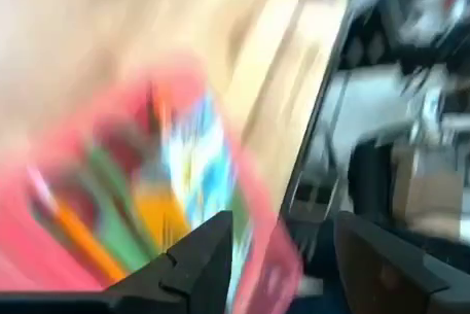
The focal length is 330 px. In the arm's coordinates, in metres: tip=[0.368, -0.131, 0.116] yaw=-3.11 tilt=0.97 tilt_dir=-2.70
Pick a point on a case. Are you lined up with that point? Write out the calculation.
Case: at (50, 238)
Going straight down, the gripper lands at: (89, 201)
Error right in the image ≈ -0.021 m
Error up in the image ≈ -0.018 m
Image right, in the arm's axes = (cos(yaw), sin(yaw)) = (cos(-3.11), sin(-3.11)) = (-1.000, -0.032)
Image up, in the arm's axes = (-sin(yaw), cos(yaw)) = (0.032, -1.000)
Move = error right · image right + error up · image up = -0.021 · (-1.000, -0.032) + (-0.018) · (0.032, -1.000) = (0.020, 0.019) m
Goal = tip + move = (0.368, -0.131) + (0.020, 0.019) = (0.388, -0.112) m
Distance to move = √(0.020² + 0.019²) = 0.028 m
Lined up (within 0.02 m)? 0.028 ≥ 0.02, so no
